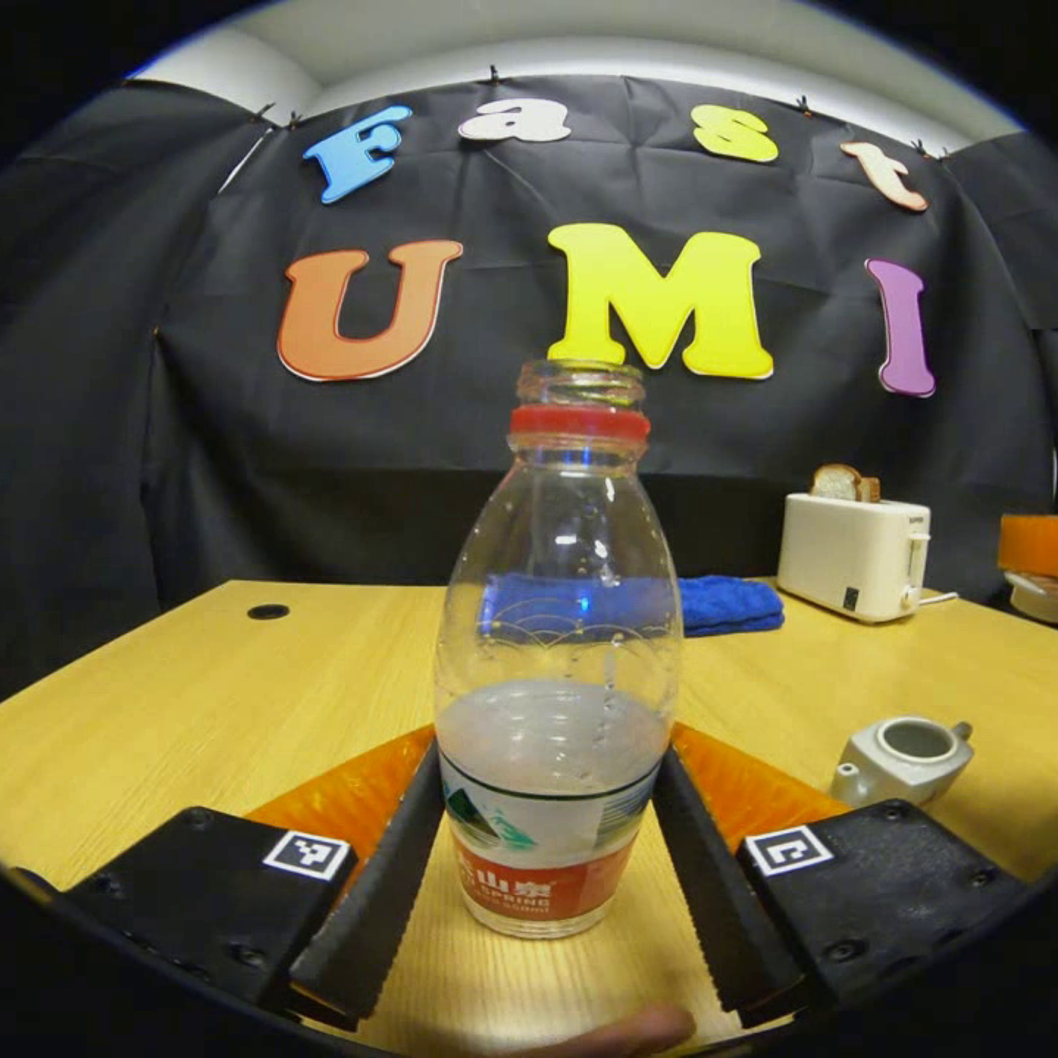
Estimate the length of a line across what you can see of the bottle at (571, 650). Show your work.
Actual size ≈ 5.6 cm
Opposite edges: (438, 638), (680, 660)
Size in the image = sqrt((680 - 438)^2 + (660 - 638)^2) = 243 px
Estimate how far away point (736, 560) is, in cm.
66.3
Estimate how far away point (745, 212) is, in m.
0.564
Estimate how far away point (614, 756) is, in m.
0.094
